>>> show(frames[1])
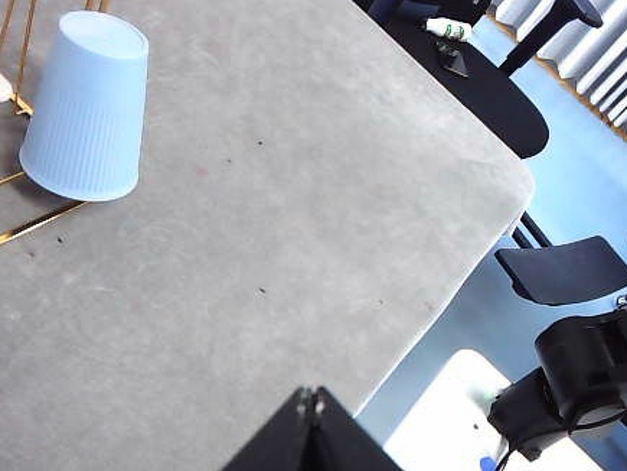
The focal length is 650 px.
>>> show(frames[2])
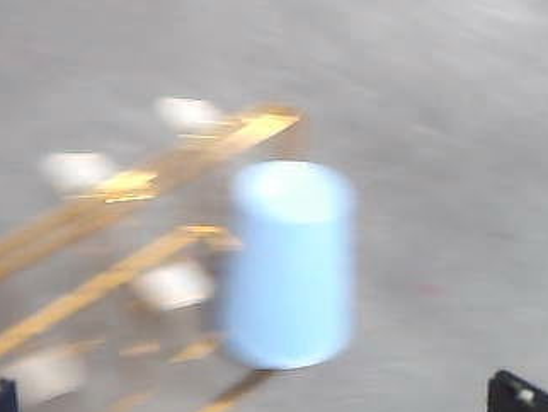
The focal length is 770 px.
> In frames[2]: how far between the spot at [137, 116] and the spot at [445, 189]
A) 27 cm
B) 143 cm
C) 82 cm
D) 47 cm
A
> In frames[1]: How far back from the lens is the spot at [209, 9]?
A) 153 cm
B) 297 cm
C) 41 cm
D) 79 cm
D
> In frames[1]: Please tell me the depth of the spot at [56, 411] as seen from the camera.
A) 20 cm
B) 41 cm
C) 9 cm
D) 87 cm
B
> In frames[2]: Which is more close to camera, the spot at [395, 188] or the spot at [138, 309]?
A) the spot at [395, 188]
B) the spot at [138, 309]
B
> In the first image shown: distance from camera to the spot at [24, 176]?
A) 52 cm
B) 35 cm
A
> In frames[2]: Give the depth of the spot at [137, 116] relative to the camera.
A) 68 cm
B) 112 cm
A
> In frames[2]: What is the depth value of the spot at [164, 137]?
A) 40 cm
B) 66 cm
B
